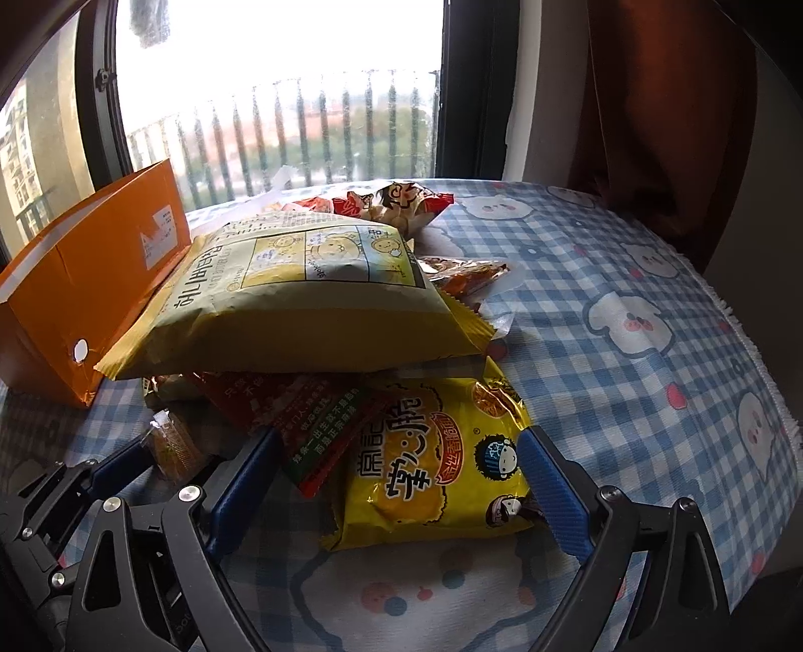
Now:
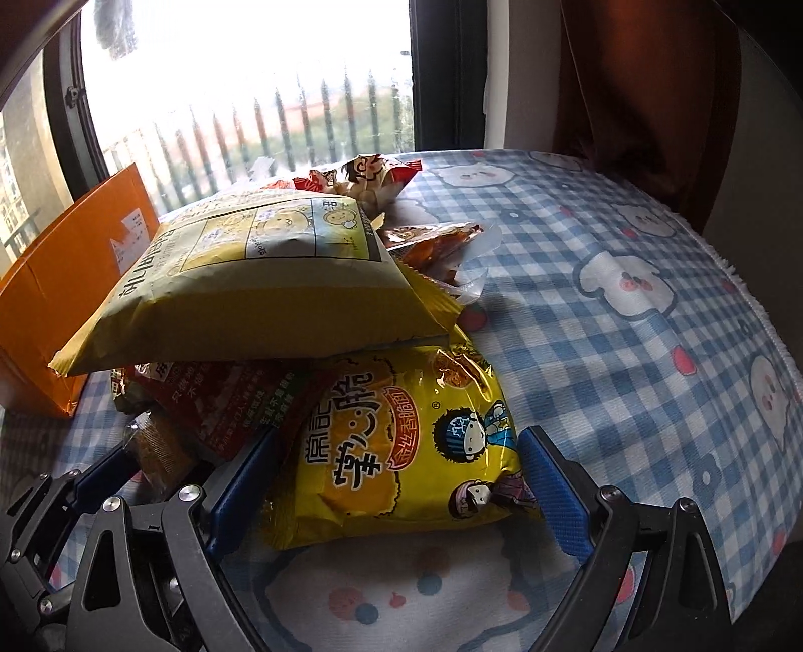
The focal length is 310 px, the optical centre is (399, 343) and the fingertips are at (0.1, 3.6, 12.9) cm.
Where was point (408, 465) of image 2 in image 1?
[454, 480]
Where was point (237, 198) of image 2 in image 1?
[280, 219]
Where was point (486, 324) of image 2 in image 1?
[506, 355]
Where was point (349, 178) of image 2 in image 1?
[383, 203]
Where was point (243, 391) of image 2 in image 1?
[306, 397]
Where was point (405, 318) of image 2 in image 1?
[445, 339]
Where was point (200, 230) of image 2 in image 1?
[251, 249]
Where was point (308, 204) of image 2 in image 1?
[355, 232]
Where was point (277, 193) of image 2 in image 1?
[321, 218]
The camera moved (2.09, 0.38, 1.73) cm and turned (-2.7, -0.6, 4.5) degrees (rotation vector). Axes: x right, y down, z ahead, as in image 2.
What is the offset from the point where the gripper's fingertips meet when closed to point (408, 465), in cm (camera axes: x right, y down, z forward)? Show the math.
Same point in image 1: (454, 480)
Lens distortion: too large to triangulate
Depth by eye ≈ 9.3 cm
Right of the camera ≈ 0.3 cm
Down from the camera ≈ 3.9 cm
From the fingertips = (right, down, depth) - fingertips = (0.3, 3.9, 9.3) - (0.1, 3.6, 12.9) = (0.2, 0.3, -3.6) cm
If I closed now, would that point be between the fingertips? maybe
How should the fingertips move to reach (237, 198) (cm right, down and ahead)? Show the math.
Same point in image 1: (280, 219)
Lens distortion: too large to triangulate
Depth by eye ≈ 14.7 cm
Right of the camera ≈ -9.4 cm
Down from the camera ≈ -8.4 cm
From the fingertips = (right, down, depth) - fingertips = (-9.4, -8.4, 14.7) - (0.1, 3.6, 12.9) = (-9.5, -12.0, 1.8) cm
If I closed now, would that point be between the fingertips? no
